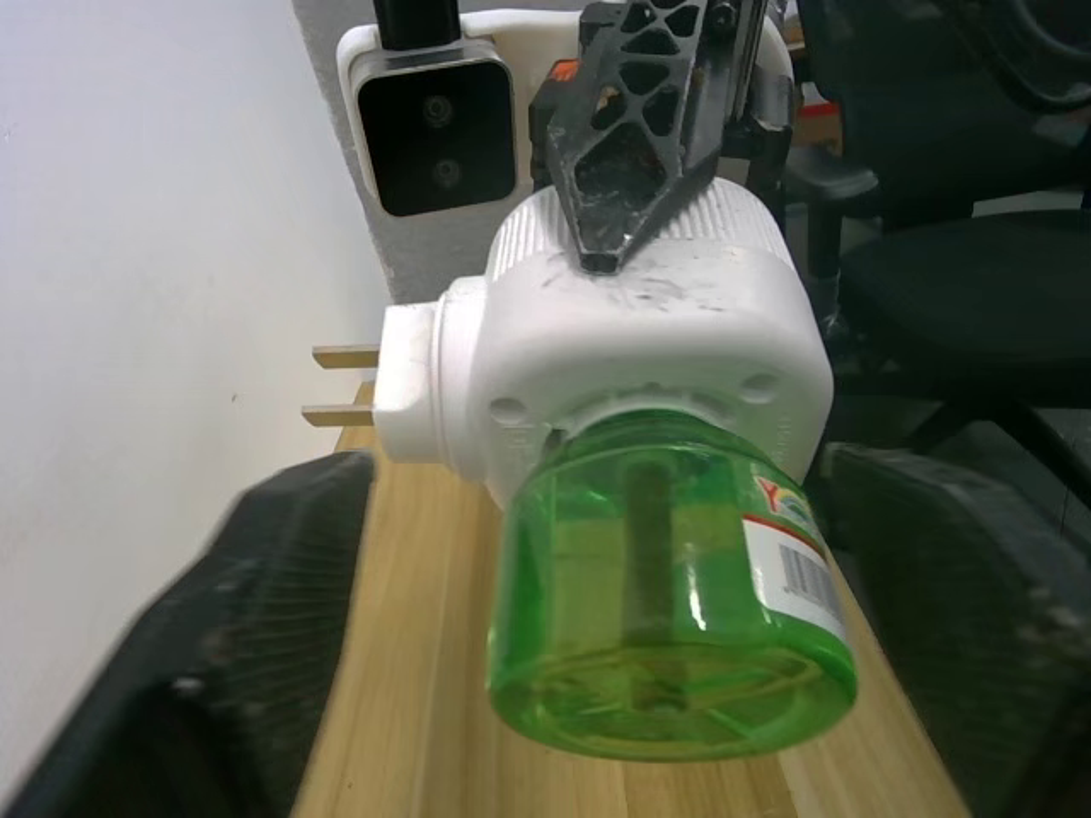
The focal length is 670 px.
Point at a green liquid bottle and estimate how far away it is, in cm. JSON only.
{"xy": [675, 599], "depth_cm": 6.7}
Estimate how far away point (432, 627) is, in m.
0.327
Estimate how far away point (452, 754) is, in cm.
26.9
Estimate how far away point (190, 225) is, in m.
0.359
